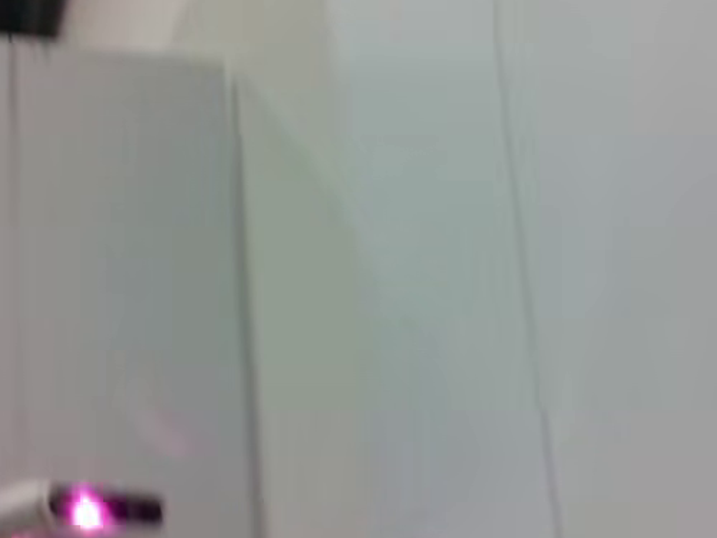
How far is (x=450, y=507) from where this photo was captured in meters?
0.798

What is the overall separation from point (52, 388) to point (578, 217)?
0.791 meters

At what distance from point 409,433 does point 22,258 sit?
0.619 m

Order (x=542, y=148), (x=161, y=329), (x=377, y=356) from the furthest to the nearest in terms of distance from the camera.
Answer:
(x=161, y=329) > (x=377, y=356) > (x=542, y=148)

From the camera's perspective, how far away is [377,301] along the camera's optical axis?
2.966ft

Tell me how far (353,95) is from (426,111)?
0.148 meters

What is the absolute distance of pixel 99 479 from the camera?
115.1 cm

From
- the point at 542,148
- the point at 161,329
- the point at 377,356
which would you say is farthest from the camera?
the point at 161,329

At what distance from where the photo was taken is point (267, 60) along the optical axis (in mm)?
1133

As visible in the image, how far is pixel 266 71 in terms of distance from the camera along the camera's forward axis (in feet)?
3.737

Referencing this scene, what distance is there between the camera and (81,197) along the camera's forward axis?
47.95 inches

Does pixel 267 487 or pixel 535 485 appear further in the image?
pixel 267 487

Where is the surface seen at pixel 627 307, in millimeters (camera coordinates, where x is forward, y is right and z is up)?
(602, 186, -27)

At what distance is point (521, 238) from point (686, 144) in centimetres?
17.1

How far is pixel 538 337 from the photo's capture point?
2.243 ft

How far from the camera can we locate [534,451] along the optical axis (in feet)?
2.277

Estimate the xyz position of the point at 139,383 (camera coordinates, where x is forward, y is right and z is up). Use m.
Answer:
(1.195, -0.301, -0.158)

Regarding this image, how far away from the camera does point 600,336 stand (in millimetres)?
625

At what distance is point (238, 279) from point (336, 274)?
308 mm

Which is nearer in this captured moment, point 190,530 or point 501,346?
point 501,346

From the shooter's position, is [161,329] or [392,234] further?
[161,329]

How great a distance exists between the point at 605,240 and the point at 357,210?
0.367 meters

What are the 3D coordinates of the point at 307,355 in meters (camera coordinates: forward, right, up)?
(1.054, -0.062, -0.105)
